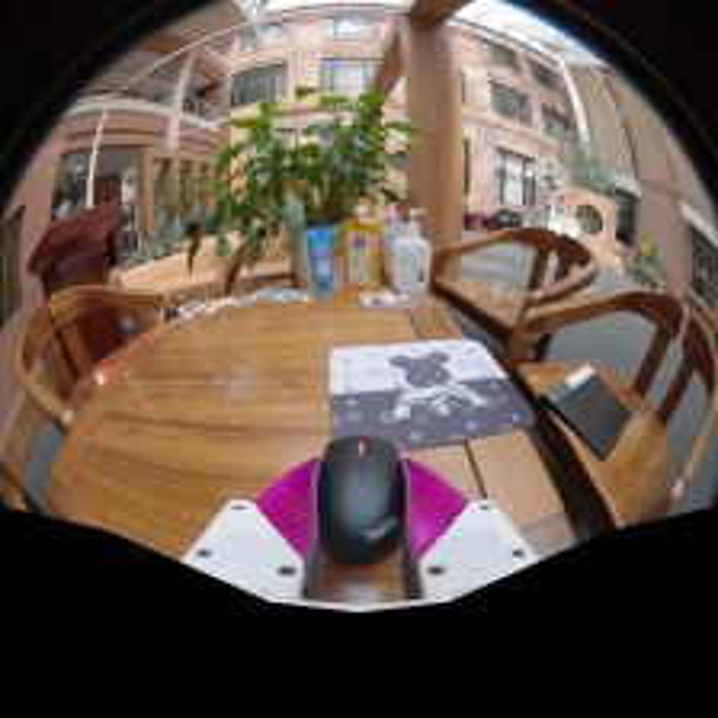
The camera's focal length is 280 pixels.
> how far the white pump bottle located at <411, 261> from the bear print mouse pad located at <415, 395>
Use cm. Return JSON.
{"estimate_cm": 38}
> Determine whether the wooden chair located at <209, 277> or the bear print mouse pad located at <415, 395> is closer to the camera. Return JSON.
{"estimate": "bear print mouse pad"}
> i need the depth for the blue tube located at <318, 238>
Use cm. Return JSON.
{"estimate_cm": 58}
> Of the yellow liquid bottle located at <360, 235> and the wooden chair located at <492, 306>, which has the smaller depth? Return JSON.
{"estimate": "yellow liquid bottle"}
